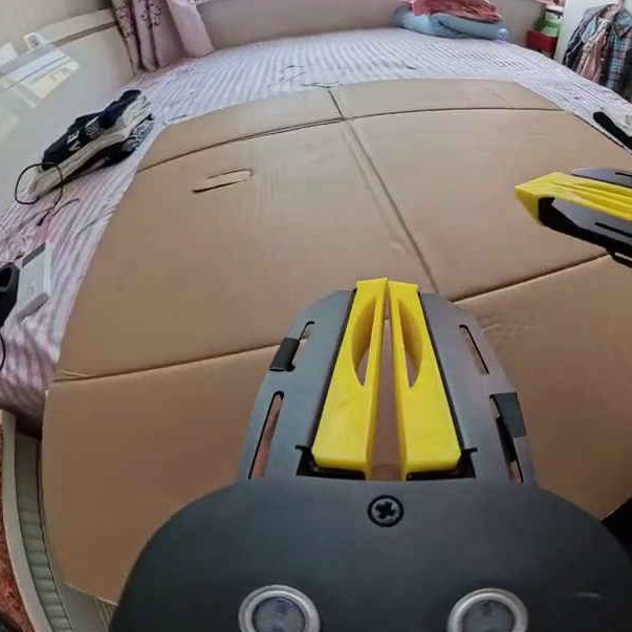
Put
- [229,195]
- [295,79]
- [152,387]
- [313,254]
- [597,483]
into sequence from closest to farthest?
[597,483] < [152,387] < [313,254] < [229,195] < [295,79]

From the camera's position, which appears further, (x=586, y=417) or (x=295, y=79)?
(x=295, y=79)

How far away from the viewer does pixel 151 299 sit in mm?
417

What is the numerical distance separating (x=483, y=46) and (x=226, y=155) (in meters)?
2.027

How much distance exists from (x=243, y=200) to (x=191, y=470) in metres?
0.429

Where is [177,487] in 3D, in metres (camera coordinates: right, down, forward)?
(-0.150, 0.178, 0.269)

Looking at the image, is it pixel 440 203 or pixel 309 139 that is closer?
pixel 440 203

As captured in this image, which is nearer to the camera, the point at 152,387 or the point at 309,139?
the point at 152,387

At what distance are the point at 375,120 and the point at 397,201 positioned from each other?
35.6 centimetres

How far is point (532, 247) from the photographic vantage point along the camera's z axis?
330mm

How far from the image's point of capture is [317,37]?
1775 mm

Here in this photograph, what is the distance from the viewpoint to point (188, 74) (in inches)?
61.42

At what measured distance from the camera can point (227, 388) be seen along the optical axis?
1.046 ft

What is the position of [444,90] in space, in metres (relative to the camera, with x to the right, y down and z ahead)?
(0.381, -0.714, 0.698)

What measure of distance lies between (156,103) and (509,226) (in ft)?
5.885

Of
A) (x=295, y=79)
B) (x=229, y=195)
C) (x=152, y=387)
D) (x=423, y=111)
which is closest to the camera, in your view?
(x=152, y=387)

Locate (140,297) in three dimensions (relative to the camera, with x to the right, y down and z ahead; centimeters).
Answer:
(-27.4, -2.3, 42.5)

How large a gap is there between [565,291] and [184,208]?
65.7 cm

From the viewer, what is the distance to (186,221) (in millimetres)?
508

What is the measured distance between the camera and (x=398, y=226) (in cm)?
39.6

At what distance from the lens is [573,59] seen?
3.977ft

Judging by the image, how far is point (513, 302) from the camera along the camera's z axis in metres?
0.298

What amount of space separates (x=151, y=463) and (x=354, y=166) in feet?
1.824
